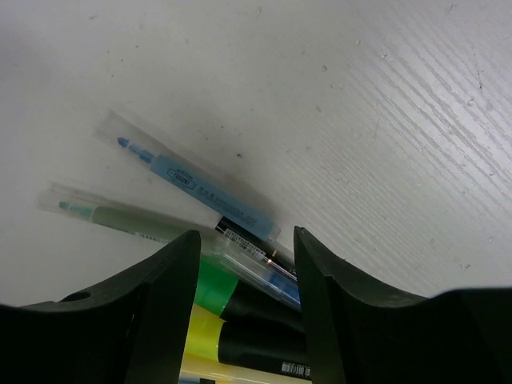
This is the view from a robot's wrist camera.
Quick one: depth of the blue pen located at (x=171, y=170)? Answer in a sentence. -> The blue pen located at (x=171, y=170) appears at a camera distance of 17.6 cm.
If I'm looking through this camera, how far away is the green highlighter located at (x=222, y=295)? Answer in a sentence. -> From where the picture was taken, the green highlighter located at (x=222, y=295) is about 17.8 cm away.
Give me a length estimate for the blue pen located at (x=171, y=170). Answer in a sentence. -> In the real world, the longest dimension of the blue pen located at (x=171, y=170) is about 10.7 cm.
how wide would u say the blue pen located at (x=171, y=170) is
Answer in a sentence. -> The real-world width of the blue pen located at (x=171, y=170) is close to 1.1 cm.
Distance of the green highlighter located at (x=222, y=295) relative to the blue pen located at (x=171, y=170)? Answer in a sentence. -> A string stretched from the blue pen located at (x=171, y=170) to the green highlighter located at (x=222, y=295) would measure 7.6 cm.
